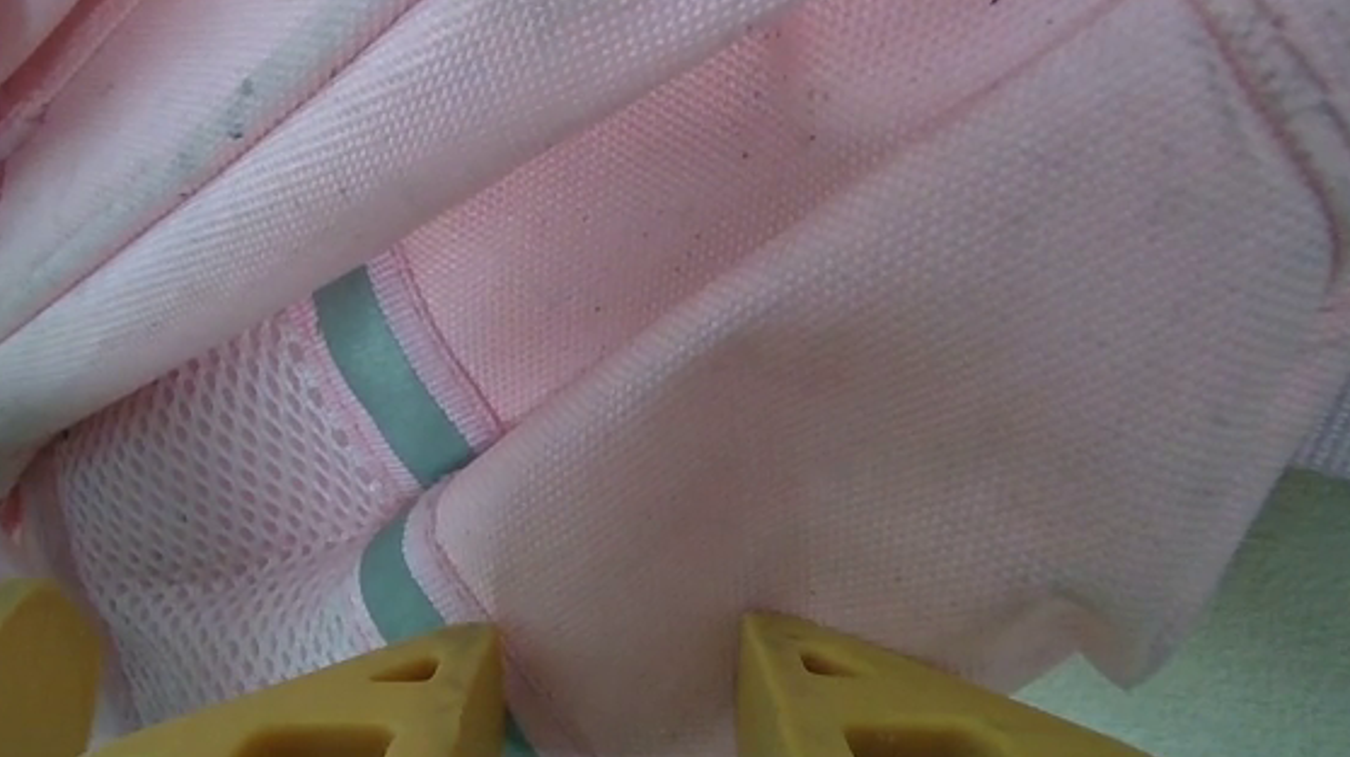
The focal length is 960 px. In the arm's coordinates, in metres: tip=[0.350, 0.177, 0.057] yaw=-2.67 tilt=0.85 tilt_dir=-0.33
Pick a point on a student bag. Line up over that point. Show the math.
Student bag: pixel (816, 354)
Where the gripper would land: (623, 664)
Gap right in the picture ~ 0.025 m
Gap up in the picture ~ 0.029 m
Picture right, in the arm's axes = (cos(yaw), sin(yaw)) = (cos(-2.67), sin(-2.67)) = (-0.891, -0.454)
Picture up, in the arm's axes = (-sin(yaw), cos(yaw)) = (0.454, -0.891)
Move = gap right * picture right + gap up * picture up = 0.025 * (-0.891, -0.454) + 0.029 * (0.454, -0.891) = (-0.009, -0.037) m
Target = tip + move = (0.350, 0.177) + (-0.009, -0.037) = (0.341, 0.140) m
Length of the move = sqrt((-0.009)**2 + (-0.037)**2) = 0.038 m
Lined up to begin with (within 0.02 m)? 0.038 >= 0.02, so no
